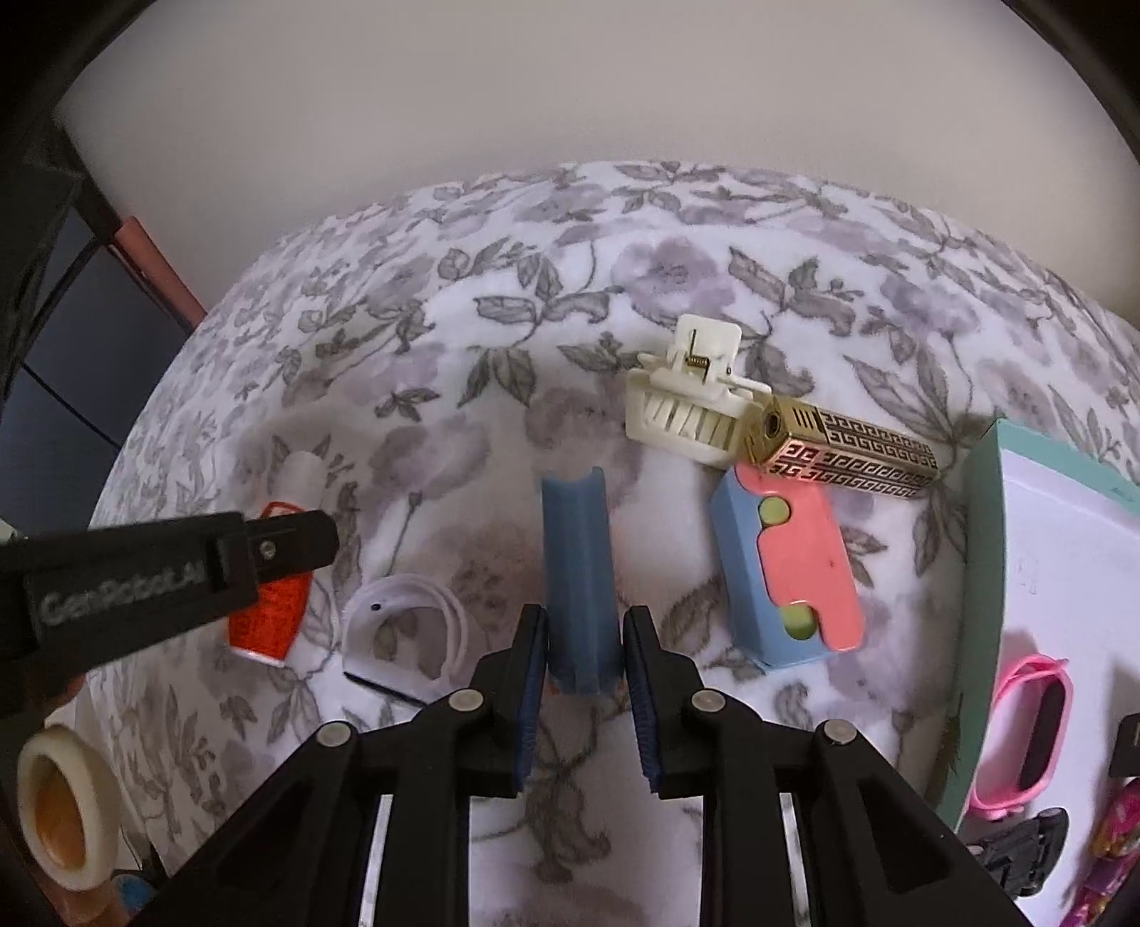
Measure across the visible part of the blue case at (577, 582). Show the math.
Physical size: about 1.8 cm
Edges: (544, 585), (614, 580)
Size in the image = sqrt((614 - 544)^2 + (585 - 580)^2) = 70 px
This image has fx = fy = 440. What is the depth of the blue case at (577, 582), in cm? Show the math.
Depth = focal length * physical size / size in the image = 440 * 1.8 / 70 = 11.3 cm
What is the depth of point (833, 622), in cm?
11.2
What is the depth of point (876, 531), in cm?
13.7
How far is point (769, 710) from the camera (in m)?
0.122
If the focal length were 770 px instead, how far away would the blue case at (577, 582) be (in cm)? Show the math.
Depth = focal length * physical size / size in the image = 770 * 1.8 / 70 = 19.8 cm
